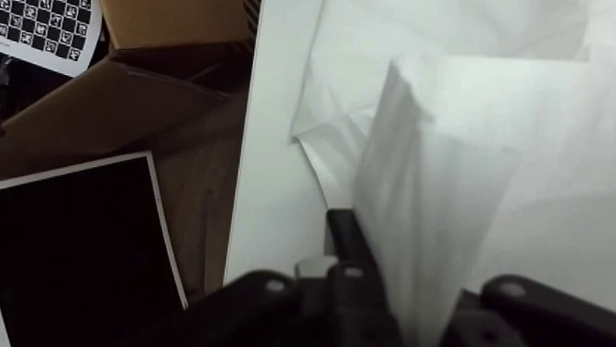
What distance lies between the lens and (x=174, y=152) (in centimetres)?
130.4

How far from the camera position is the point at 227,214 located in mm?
1284

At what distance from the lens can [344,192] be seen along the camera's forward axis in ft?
1.04

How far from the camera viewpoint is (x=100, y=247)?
108.1cm

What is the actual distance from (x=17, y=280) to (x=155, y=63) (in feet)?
1.47

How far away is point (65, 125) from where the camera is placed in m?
0.90

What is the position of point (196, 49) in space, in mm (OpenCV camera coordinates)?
(-165, -182, 832)

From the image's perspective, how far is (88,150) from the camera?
41.67 inches

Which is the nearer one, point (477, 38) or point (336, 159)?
point (477, 38)

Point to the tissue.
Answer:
(444, 189)

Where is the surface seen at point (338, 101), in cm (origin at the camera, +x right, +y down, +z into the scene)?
(1.6, -3.8, 31.0)

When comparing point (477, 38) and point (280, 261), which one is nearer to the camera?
point (477, 38)

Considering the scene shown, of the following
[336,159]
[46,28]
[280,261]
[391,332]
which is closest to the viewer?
[391,332]

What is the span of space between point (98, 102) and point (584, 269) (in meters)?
0.74

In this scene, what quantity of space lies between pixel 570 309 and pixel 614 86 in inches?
6.14

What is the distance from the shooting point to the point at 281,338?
0.12 meters

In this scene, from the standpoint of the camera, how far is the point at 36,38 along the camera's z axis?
79.2 cm

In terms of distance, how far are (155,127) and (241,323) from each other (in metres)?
0.98
